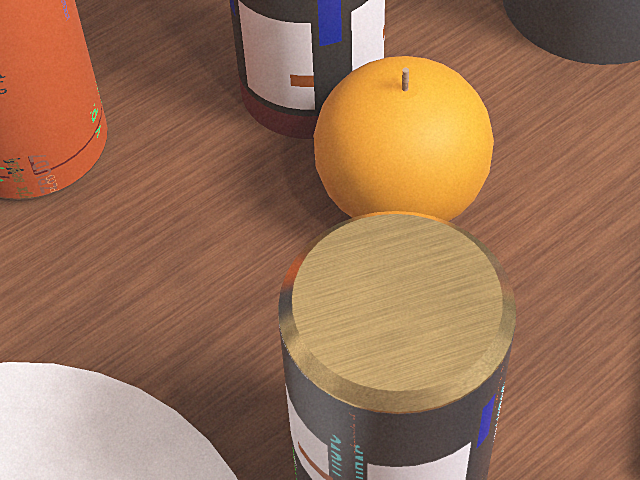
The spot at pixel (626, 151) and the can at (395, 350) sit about 23.3 centimeters from each other.
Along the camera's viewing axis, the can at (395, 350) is 32.8 centimeters out.
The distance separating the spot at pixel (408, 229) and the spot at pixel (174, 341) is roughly 15.4 centimeters.
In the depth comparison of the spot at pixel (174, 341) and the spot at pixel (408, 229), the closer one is the spot at pixel (408, 229).
